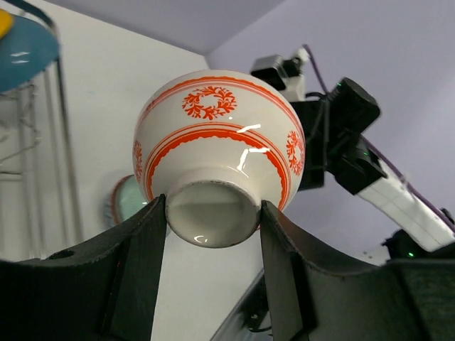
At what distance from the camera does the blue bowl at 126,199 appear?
Around 41.6 cm
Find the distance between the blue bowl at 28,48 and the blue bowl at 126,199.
Around 22.0 cm
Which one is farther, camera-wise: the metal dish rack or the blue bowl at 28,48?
The metal dish rack
